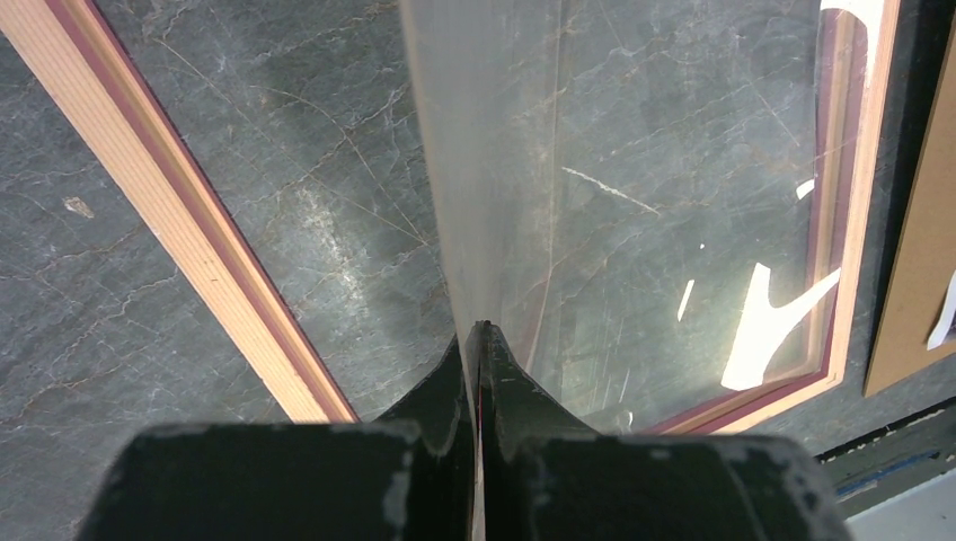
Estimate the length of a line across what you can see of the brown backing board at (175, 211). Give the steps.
Actual span ≈ 2.8 cm
Edge pixels: (152, 229), (209, 187)
Span in pixels = √((209 - 152)² + (229 - 187)²) = 71 px
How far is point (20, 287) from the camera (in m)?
0.192
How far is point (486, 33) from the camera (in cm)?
19.7
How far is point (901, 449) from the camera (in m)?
0.474
